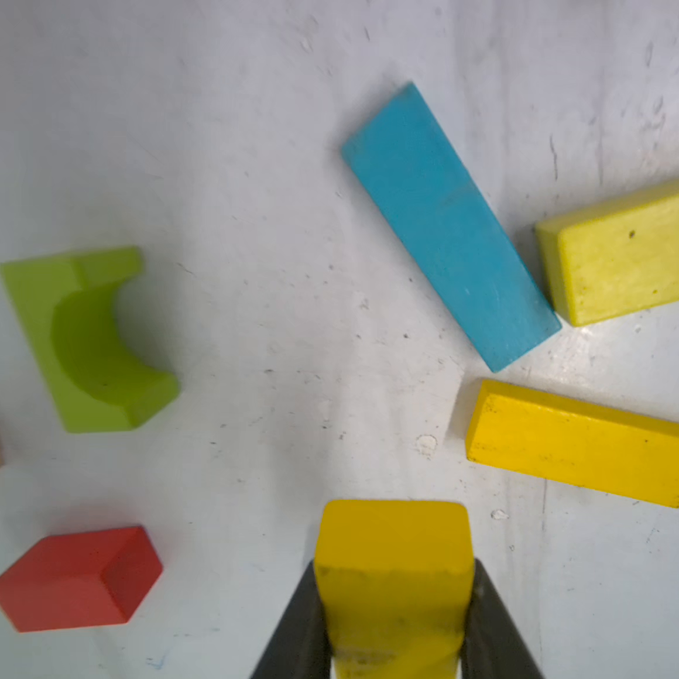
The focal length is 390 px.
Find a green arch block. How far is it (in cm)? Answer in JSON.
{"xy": [110, 391], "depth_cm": 14.4}
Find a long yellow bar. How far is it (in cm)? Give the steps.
Position in the image: (395, 559)
Edge pixels: (322, 601), (469, 601)
Span in pixels = 469 - 322 = 147 px
Physical span ≈ 2.8 cm
Depth = focal length · physical span / span in pixels = 390 · 2.8 / 147 = 7.4 cm
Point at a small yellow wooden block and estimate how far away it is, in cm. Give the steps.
Position in the image: (535, 432)
Edge pixels: (579, 486), (598, 405)
Span in pixels = √((598 - 579)² + (486 - 405)²) = 83 px
Physical span ≈ 3.2 cm
Depth = focal length · physical span / span in pixels = 390 · 3.2 / 83 = 15.0 cm
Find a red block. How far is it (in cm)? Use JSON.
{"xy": [83, 579], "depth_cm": 17.1}
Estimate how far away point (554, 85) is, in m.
0.12
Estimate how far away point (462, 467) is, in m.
0.18
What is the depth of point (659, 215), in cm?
10.9
